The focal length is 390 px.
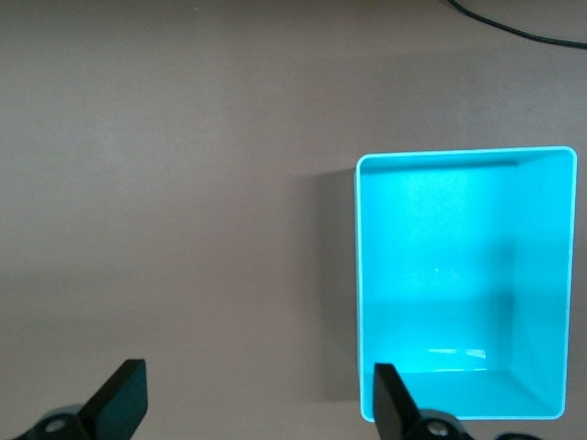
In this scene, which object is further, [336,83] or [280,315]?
[280,315]

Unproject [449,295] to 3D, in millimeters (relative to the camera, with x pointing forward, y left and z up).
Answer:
(546, -220, -106)

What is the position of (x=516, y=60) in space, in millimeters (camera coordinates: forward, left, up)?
(510, -291, 208)

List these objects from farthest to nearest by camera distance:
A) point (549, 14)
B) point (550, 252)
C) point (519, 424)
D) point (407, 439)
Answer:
point (519, 424), point (549, 14), point (550, 252), point (407, 439)

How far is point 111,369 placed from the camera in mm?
572

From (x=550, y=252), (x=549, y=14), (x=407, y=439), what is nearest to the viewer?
(x=407, y=439)

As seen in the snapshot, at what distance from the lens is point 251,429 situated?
1.889 feet

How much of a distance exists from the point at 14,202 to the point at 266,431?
500mm

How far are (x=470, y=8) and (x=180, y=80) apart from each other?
1.281 ft

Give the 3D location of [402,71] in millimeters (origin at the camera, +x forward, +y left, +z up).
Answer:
(515, -143, 196)

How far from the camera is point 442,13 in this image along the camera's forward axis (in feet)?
1.66

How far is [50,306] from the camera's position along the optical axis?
564 millimetres

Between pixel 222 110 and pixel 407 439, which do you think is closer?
pixel 407 439

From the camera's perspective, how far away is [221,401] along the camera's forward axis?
57.2 cm

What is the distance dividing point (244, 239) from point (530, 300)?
390 mm

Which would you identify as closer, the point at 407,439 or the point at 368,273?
the point at 407,439

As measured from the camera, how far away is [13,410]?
1.914 feet

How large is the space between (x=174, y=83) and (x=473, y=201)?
1.433 feet

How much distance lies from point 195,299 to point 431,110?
0.42 m

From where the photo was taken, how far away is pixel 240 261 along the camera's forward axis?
549 millimetres

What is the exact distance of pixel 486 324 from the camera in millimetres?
549

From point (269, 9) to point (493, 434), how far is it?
2.234 feet

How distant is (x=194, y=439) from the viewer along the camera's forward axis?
0.58 m
